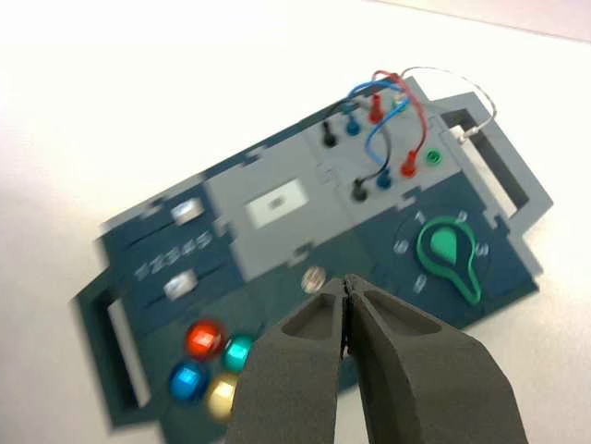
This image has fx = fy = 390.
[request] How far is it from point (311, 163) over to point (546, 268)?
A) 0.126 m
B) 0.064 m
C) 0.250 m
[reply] C
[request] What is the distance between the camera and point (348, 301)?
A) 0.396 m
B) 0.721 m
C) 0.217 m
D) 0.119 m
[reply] D
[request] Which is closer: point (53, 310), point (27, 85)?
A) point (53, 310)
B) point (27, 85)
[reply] A
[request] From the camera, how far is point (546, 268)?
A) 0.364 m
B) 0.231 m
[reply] A
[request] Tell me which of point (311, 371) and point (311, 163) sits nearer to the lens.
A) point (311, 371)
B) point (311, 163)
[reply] A
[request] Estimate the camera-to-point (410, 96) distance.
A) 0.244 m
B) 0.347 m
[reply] B
